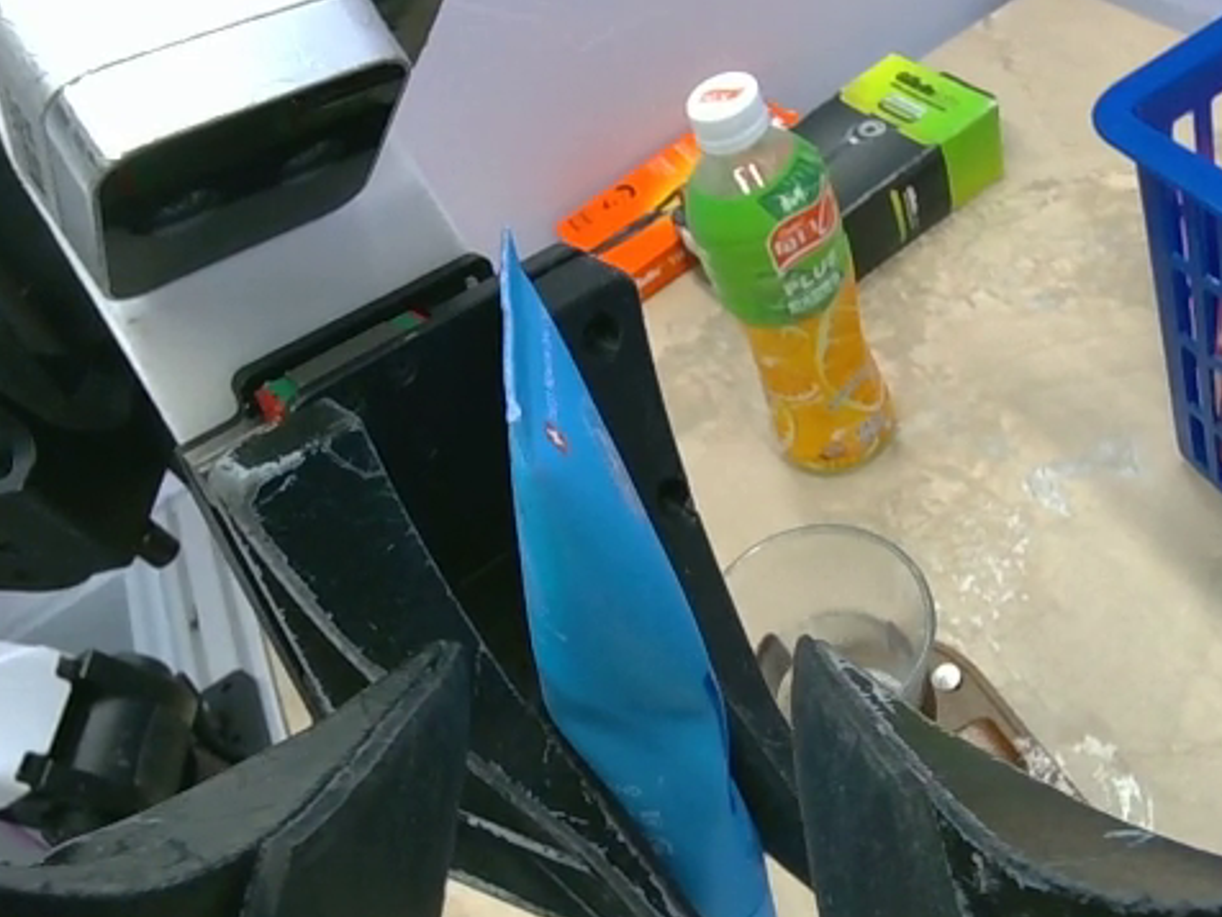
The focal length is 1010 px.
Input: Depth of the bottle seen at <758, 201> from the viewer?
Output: 40.8 cm.
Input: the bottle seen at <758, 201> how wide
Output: 5.9 cm.
